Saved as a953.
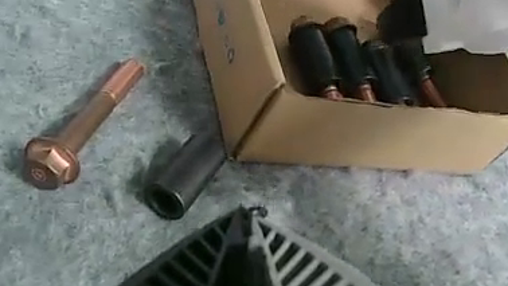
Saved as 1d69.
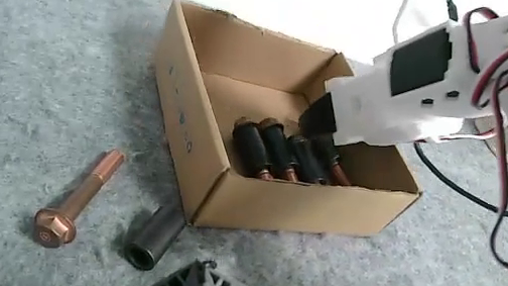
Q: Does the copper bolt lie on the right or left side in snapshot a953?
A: Left.
